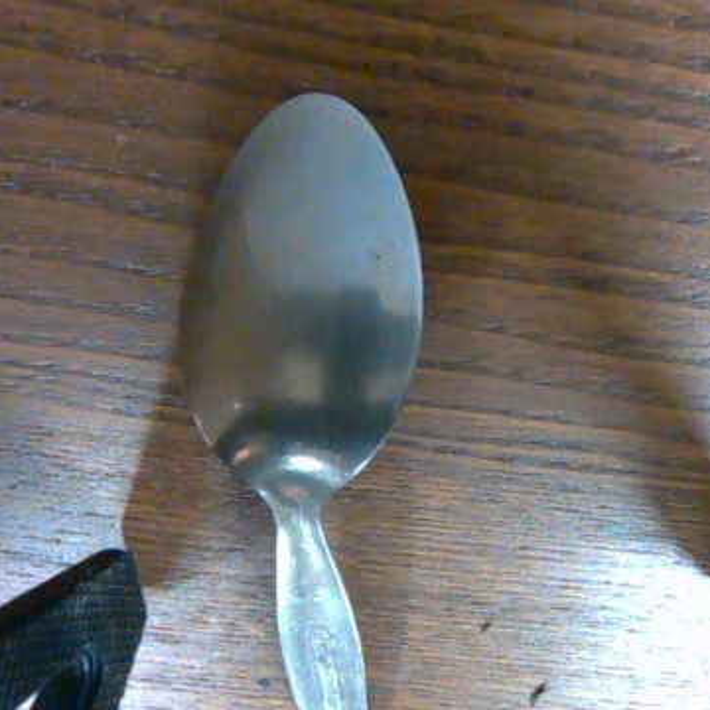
[request] If I'm looking through this camera, how far away is the spoon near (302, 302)?
A: 7.4 centimeters
B: 4.7 centimeters
[reply] A: 7.4 centimeters
[request] Operator question: is the spoon to the gripper's left in this view?
A: No
B: Yes
[reply] B: Yes
